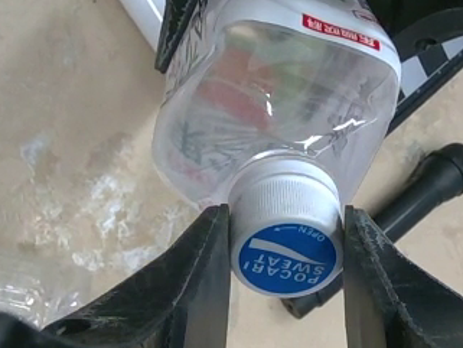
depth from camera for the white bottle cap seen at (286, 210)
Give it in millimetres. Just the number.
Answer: 138
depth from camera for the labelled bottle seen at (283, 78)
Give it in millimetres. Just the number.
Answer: 172
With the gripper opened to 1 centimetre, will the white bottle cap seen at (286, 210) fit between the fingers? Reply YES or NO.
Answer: NO
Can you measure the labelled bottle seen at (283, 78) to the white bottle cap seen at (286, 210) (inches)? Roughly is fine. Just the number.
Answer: 2
